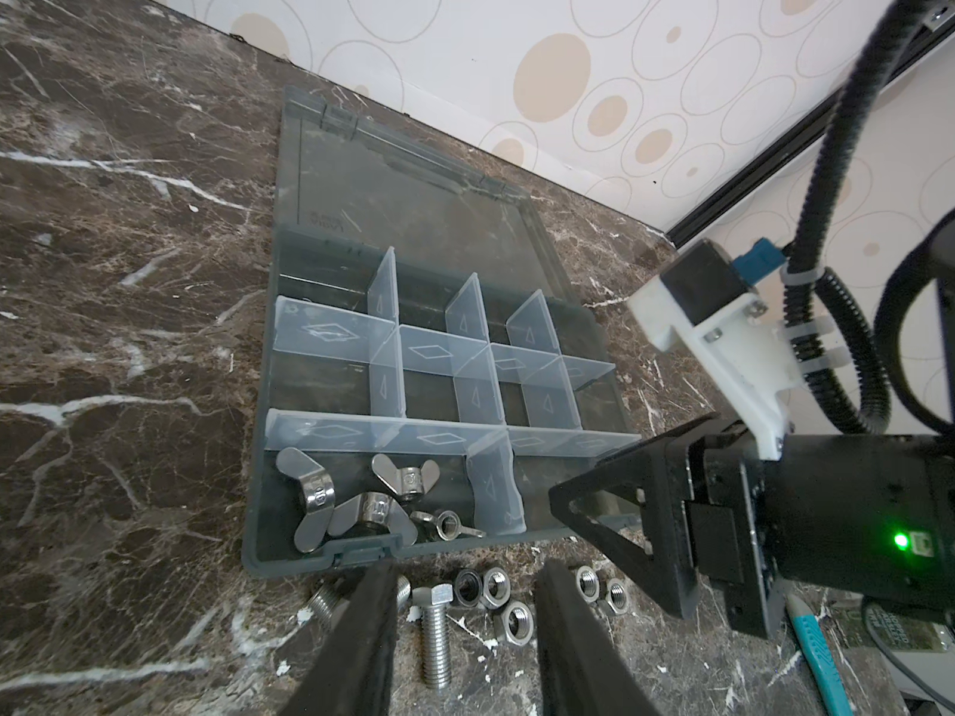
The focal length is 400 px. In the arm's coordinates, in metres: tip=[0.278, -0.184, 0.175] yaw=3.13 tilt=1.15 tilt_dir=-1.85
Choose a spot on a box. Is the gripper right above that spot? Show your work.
Box: pixel (259, 472)
Where the gripper would land: (299, 628)
Offset right in the picture ≈ -0.042 m
Offset up in the picture ≈ 0.057 m
Picture right, in the arm's axes = (cos(yaw), sin(yaw)) = (cos(3.13), sin(3.13)) = (-1.000, 0.012)
Picture up, in the arm's axes = (-sin(yaw), cos(yaw)) = (-0.012, -1.000)
Move = offset right * picture right + offset up * picture up = -0.042 * (-1.000, 0.012) + 0.057 * (-0.012, -1.000) = (0.041, -0.058) m
New position = tip + move = (0.278, -0.184) + (0.041, -0.058) = (0.319, -0.242) m
Distance to move = sqrt(0.041^2 + (-0.058)^2) = 0.071 m
Lined up (within 0.02 m)? 0.071 >= 0.02, so no
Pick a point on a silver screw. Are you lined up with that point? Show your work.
Silver screw: pixel (436, 645)
Where the gripper would land: (299, 628)
Offset right in the picture ≈ 0.074 m
Offset up in the picture ≈ -0.007 m
Picture right, in the arm's axes = (cos(yaw), sin(yaw)) = (cos(3.13), sin(3.13)) = (-1.000, 0.012)
Picture up, in the arm's axes = (-sin(yaw), cos(yaw)) = (-0.012, -1.000)
Move = offset right * picture right + offset up * picture up = 0.074 * (-1.000, 0.012) + (-0.007) * (-0.012, -1.000) = (-0.074, 0.008) m
New position = tip + move = (0.278, -0.184) + (-0.074, 0.008) = (0.204, -0.176) m
Distance to move = sqrt((-0.074)^2 + 0.008^2) = 0.074 m
Lined up (within 0.02 m)? 0.074 >= 0.02, so no
